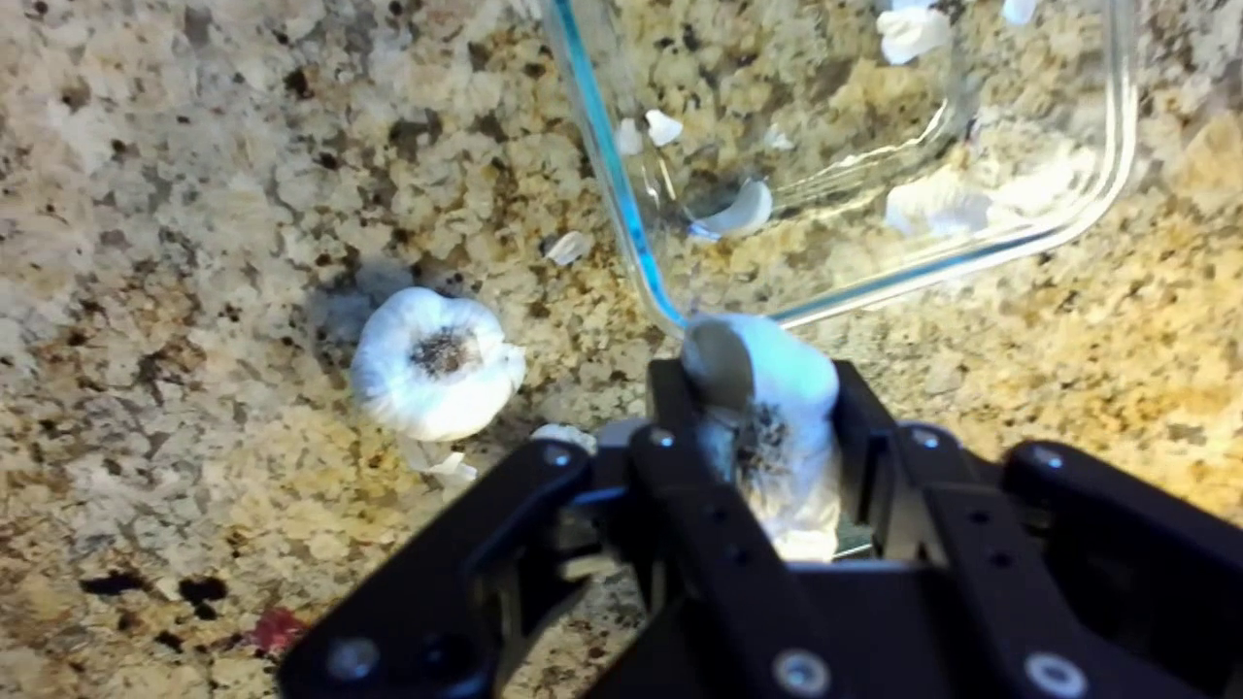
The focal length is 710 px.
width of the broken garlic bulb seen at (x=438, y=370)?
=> Around 6.0 cm across.
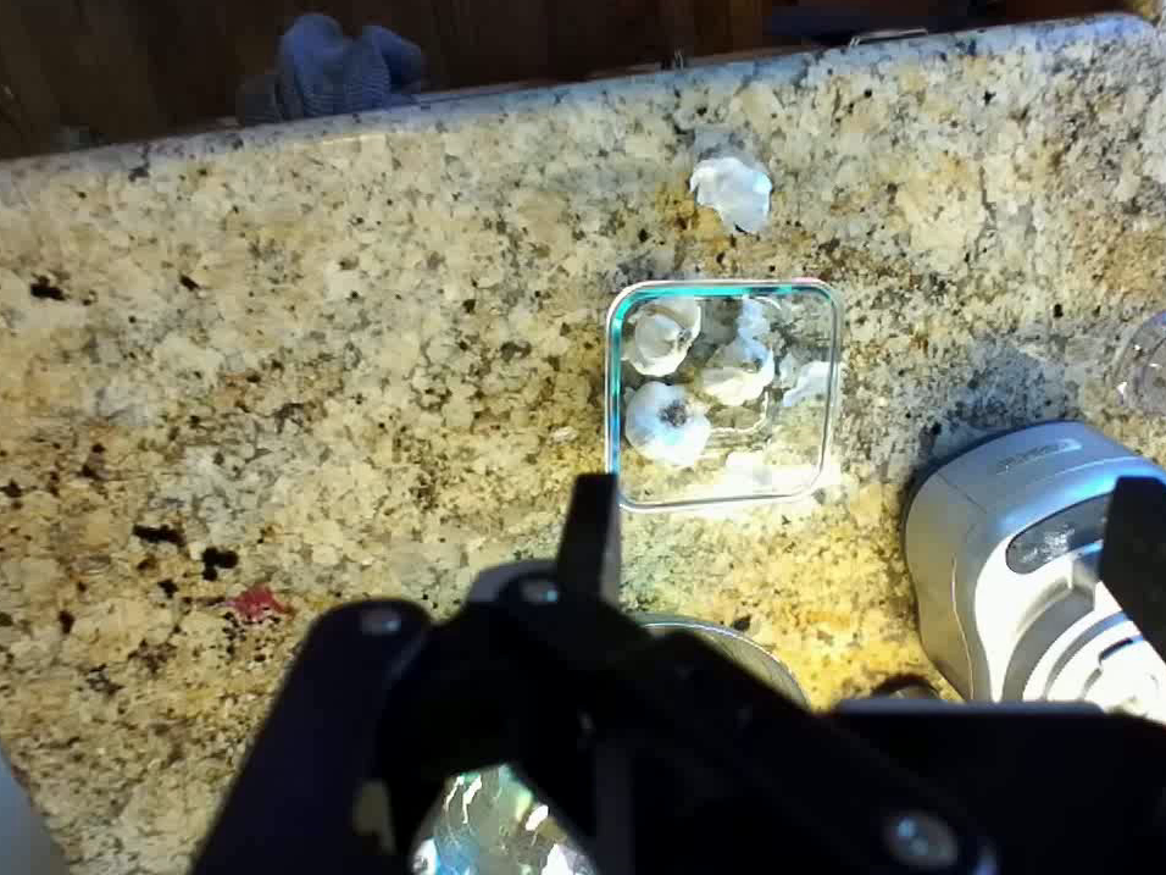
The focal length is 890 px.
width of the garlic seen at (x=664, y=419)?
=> Around 6.1 cm across.
